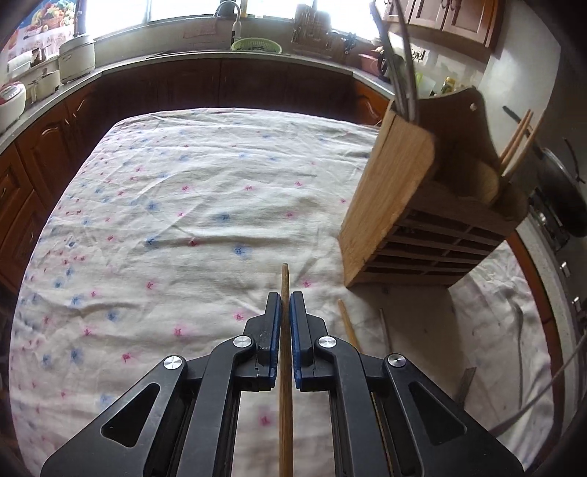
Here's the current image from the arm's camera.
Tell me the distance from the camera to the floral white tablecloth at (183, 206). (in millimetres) 209 mm.
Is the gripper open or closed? Nearly closed, around a thin object
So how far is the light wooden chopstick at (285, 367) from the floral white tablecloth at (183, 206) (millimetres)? 179 mm.
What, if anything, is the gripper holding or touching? The gripper is holding a thin wooden stick that resembles a chopstick.
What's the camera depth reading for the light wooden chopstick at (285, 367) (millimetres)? 94 mm.
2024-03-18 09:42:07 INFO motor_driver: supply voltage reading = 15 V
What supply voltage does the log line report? 15 V
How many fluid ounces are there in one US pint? 16 US fluid ounces
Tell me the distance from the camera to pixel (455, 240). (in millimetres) 135 mm.
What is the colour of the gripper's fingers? Black
